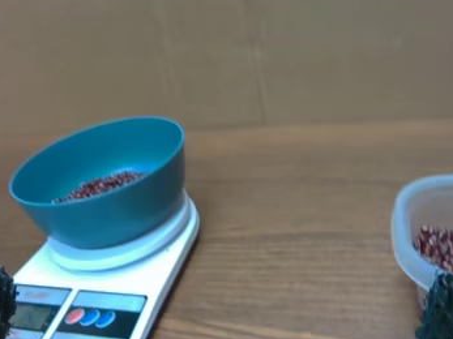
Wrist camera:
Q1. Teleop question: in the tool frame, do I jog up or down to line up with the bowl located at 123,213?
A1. Down.

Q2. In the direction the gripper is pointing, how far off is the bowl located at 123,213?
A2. 22.3 centimetres.

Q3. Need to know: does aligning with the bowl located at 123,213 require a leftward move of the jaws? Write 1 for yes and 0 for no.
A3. 1

